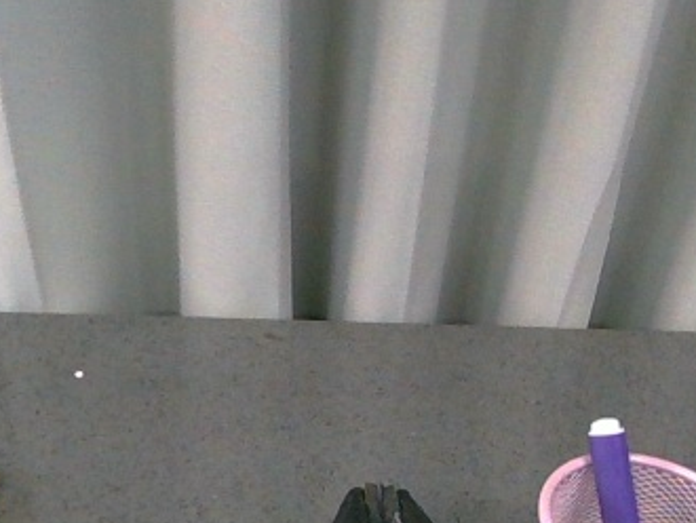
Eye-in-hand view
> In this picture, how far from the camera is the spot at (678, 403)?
Looks like 59.3cm.
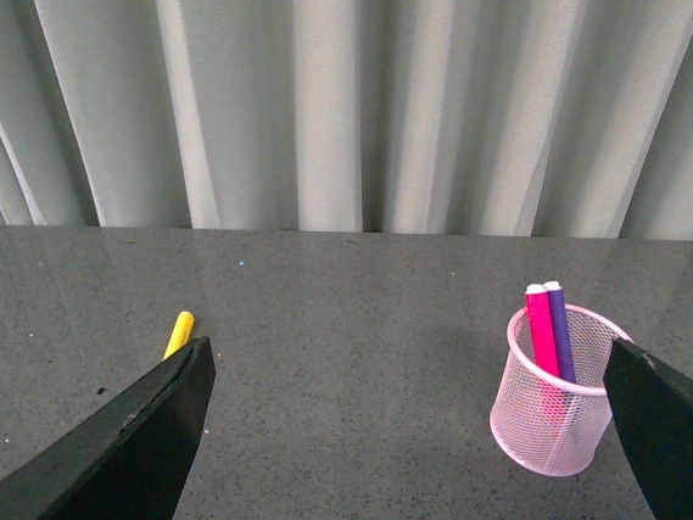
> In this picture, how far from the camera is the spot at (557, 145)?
Looks like 61.4cm.
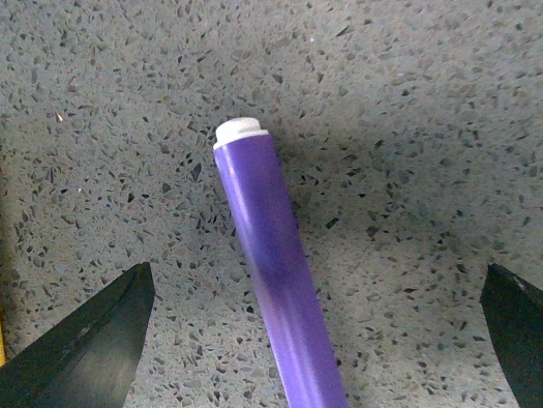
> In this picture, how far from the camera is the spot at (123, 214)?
Looks like 11.8cm.
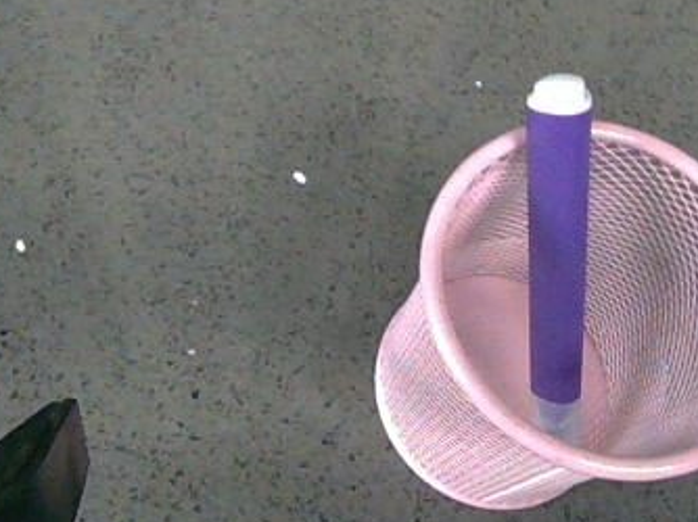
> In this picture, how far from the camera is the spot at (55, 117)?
Looks like 30.4cm.
